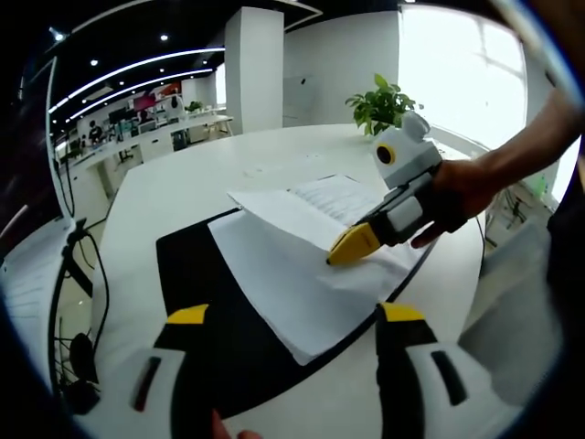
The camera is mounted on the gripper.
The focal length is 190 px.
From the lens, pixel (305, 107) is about 301 cm away.
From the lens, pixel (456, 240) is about 30 cm away.
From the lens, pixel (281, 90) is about 256 cm away.
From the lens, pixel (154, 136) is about 161 cm away.
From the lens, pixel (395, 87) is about 71 cm away.
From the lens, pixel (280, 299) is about 22 cm away.
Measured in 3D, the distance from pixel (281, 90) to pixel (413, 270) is 316 cm.
